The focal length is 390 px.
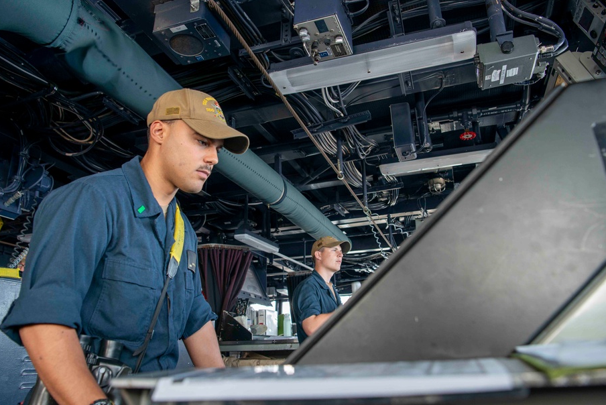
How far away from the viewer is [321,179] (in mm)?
5092

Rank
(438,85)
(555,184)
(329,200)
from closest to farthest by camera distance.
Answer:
(555,184) < (438,85) < (329,200)

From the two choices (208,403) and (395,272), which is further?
(395,272)

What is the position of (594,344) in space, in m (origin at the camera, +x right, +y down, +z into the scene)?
(0.27, 0.13, 0.36)

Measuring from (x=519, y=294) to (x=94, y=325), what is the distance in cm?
100

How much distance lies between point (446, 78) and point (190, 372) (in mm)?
3084

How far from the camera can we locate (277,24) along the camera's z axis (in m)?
2.85

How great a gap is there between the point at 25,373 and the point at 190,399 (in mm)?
3092

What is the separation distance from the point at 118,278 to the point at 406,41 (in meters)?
1.87

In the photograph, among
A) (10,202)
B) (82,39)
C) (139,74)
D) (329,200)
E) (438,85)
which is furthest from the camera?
(329,200)

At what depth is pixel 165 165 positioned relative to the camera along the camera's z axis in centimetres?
131

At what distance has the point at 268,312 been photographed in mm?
10650

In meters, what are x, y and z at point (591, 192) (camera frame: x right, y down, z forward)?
(0.36, -0.01, 0.48)

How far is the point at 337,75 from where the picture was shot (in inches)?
93.7

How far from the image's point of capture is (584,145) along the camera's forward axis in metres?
0.50

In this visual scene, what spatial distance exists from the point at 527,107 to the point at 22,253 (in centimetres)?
556

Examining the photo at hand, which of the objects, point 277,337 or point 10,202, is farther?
point 277,337

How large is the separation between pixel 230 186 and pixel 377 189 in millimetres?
1948

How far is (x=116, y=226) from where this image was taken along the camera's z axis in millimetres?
1096

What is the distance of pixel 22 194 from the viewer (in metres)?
3.74

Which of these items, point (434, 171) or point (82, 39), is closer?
point (82, 39)

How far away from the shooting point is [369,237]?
25.2 feet

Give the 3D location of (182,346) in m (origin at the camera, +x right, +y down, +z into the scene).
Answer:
(-1.15, 1.37, 3.69)
